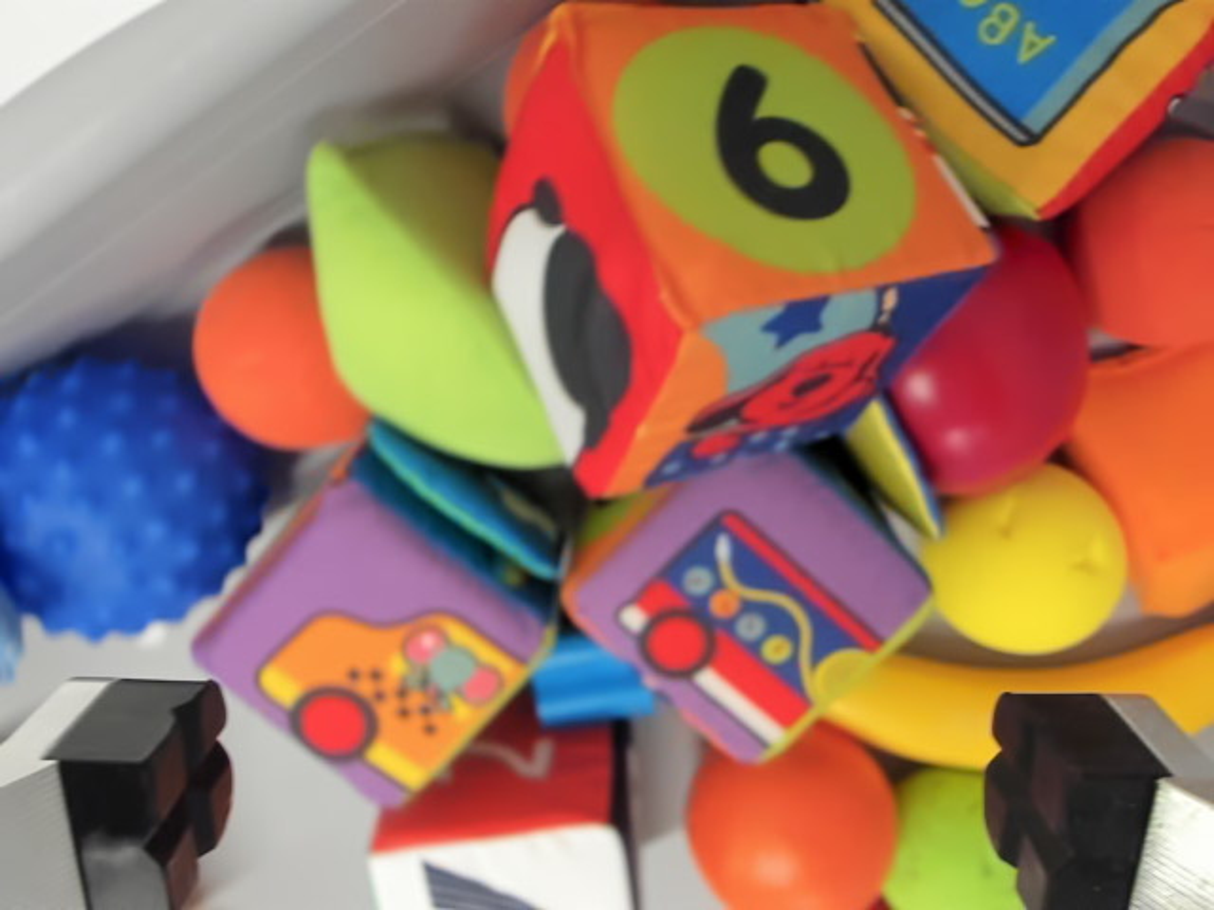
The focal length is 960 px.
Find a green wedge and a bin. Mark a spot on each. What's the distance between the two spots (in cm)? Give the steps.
Green wedge: pixel (408, 294), depth: about 24.2 cm
Bin: pixel (171, 114), depth: about 20.0 cm
Difference across the image: about 4.9 cm
Depth difference = 24.2 - 20.0 = 4.2 cm
Straight-line distance = sqrt(difference across the image^2 + depth difference^2) = sqrt(4.9^2 + 4.2^2) = 6.5 cm
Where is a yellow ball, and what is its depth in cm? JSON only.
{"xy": [1025, 560], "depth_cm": 29.5}
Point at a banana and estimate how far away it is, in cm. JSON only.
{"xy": [949, 708], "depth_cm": 34.0}
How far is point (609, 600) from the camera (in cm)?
27.4
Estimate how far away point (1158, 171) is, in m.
0.27
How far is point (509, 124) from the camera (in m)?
0.27
